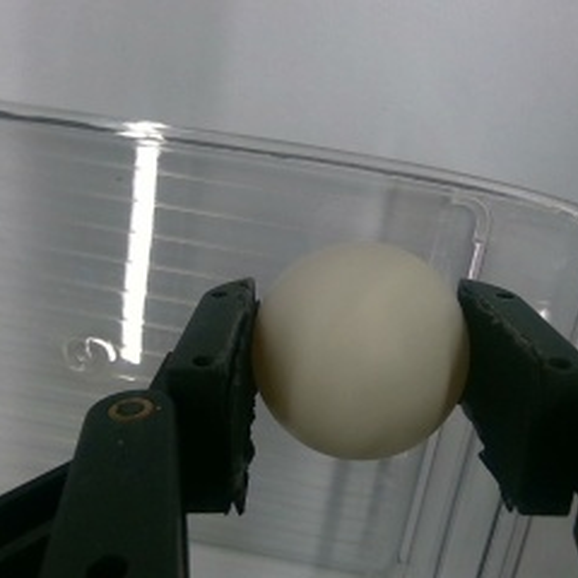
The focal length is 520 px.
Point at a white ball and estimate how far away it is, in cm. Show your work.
Location: (357, 326)
Endpoints: (360, 244), (360, 458)
Span in the image = 458 - 244 = 214 px
True span ≈ 3.5 cm
Depth = focal length · true span / span in the image = 520 · 3.5 / 214 = 8.5 cm
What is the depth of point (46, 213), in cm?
17.4
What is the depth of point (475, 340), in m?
0.09
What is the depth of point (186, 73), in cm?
16.0
